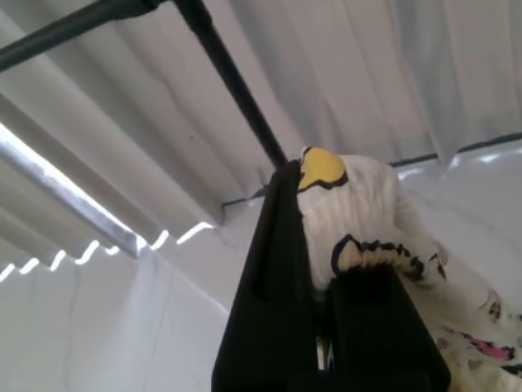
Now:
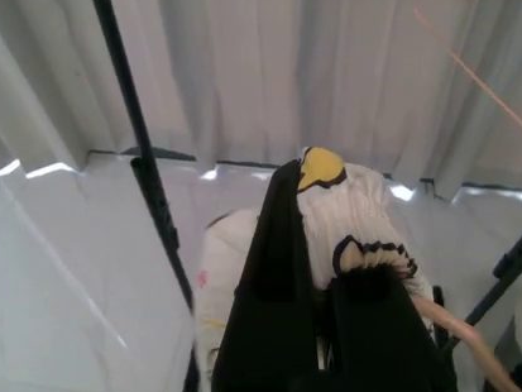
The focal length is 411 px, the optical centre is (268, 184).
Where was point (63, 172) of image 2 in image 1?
[207, 230]
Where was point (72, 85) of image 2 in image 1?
[191, 148]
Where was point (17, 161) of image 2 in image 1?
[165, 231]
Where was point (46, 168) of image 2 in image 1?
[191, 231]
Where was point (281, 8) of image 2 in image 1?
out of view
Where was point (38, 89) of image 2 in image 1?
[164, 162]
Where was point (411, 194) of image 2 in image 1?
out of view
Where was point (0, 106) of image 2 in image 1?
[138, 189]
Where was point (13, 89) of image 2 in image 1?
[144, 170]
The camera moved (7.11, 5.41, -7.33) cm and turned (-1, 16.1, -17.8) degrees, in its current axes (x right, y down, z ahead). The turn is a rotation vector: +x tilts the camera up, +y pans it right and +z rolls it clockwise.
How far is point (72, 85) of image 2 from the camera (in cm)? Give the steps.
In image 1: (191, 148)
Lens distortion: small
Without the rotation = (191, 148) rotated by (1, -16.1, 17.8) degrees = (81, 94)
Shift in x = 81 - 72 = 9 px, too small to triangulate
Estimated depth ≈ 149.2 cm
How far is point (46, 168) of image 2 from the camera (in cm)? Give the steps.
In image 1: (191, 231)
Lens distortion: small
Without the rotation = (191, 231) rotated by (1, -16.1, 17.8) degrees = (52, 181)
Shift in y = 181 - 168 = 13 px
Pixels from centre = 181 - 184 = -3 px
Depth = (focal length × move down - pixels from centre × move ahead) / shift = (411 × 5.41 - (-3) × (-7.33)) / 13 = (2223.51 - 21.99) / 13 = 2201.52 / 13 = 169.3 cm
